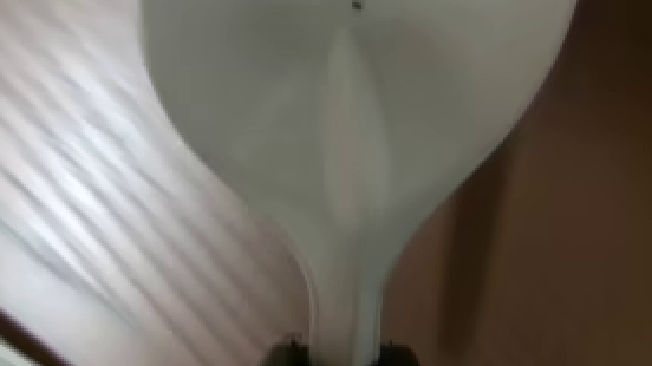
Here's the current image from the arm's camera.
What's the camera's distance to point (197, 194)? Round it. Approximately 18 cm.
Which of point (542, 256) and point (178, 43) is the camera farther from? Point (542, 256).
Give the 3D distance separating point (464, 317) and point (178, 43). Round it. Approximately 10 cm.
